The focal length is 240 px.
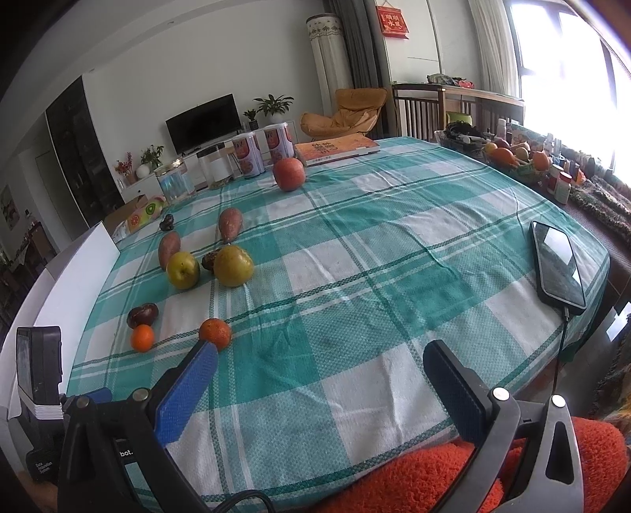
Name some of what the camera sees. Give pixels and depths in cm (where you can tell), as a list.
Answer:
- phone (557,266)
- red apple (289,174): 43.8 cm

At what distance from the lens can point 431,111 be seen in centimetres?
162.4

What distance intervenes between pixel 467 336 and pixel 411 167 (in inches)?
16.22

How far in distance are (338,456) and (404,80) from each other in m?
2.81

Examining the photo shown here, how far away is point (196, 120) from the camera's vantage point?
7.207 feet

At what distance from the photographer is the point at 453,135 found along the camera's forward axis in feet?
2.30

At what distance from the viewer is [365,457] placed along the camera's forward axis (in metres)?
0.13

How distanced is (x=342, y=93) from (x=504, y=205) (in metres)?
2.44

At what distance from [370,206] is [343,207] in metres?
0.04

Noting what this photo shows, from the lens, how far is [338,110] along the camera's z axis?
2.11 m

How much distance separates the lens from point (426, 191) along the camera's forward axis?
1.254 feet

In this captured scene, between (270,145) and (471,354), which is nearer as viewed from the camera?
(471,354)

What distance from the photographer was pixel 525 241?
24.6cm

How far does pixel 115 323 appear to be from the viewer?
27.1 centimetres

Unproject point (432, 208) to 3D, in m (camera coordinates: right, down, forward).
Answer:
(0.175, -0.098, 0.339)

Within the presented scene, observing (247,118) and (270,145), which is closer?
(270,145)

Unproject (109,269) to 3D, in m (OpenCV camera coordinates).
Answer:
(-0.474, -0.004, 0.399)

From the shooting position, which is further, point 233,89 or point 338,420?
point 233,89
